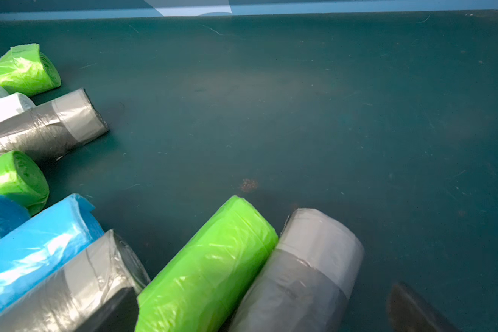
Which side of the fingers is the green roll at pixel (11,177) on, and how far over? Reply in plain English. To line the gripper up with the green roll at pixel (11,177), it needs to move 19.0cm left.
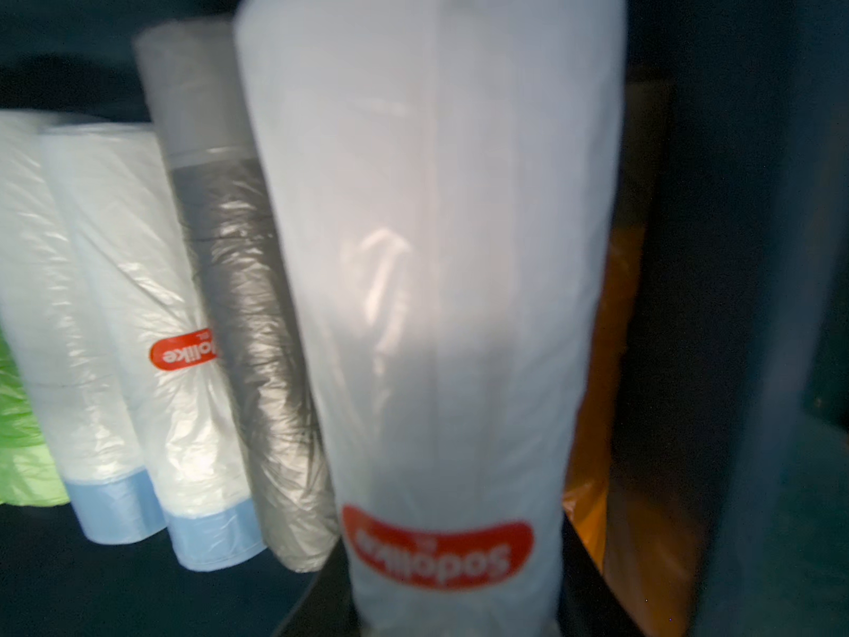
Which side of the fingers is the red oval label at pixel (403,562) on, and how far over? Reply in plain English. To line the gripper up with the red oval label at pixel (403,562), it needs to move 1.1cm left.
